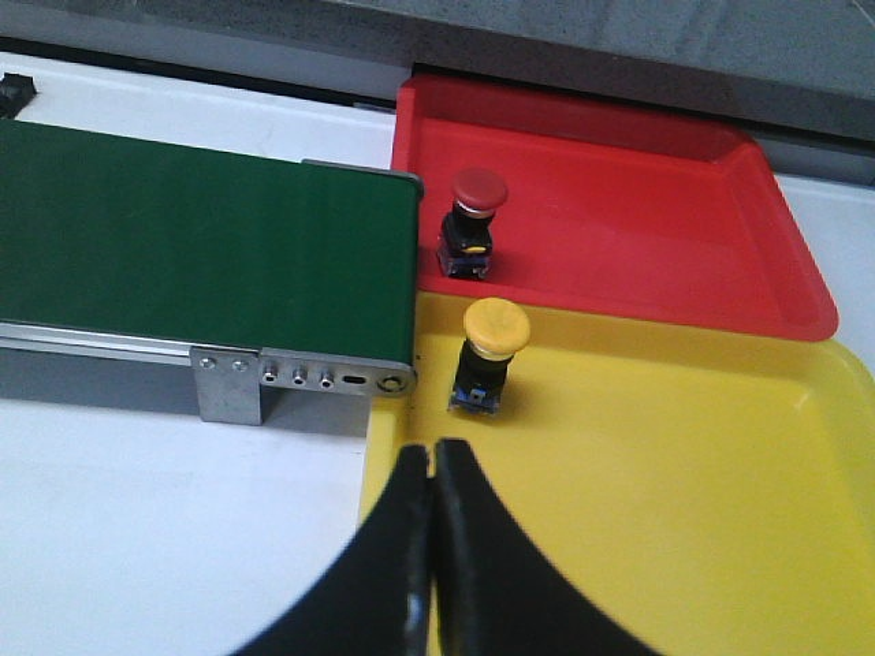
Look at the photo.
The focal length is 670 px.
Down or up in the picture: which way must the red button near (479, 187) go to end up at the yellow button near (496, 321)? Return JSON.
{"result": "down"}
Estimate the width of the red button near (479, 187): is it above 60 mm? Return JSON.
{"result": false}
Answer right or left: where is the yellow tray near (688, 468) relative to the yellow button near (496, 321) in the photo? Return JSON.
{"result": "right"}
Seen from the camera, does the red tray near (643, 212) have to move closer or farther to get over to the yellow button near (496, 321)? Return JSON.
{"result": "closer"}
which way does the red button near (479, 187) move in the image to get to the yellow tray near (688, 468), up or down? Return JSON.
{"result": "down"}
Would a person carrying the red button near (479, 187) over to the red tray near (643, 212) have to move it toward the right or the left side of the photo? Return JSON.
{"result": "right"}
which way does the red tray near (643, 212) move in the image to get to the yellow tray near (688, 468), up or down? Return JSON.
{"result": "down"}
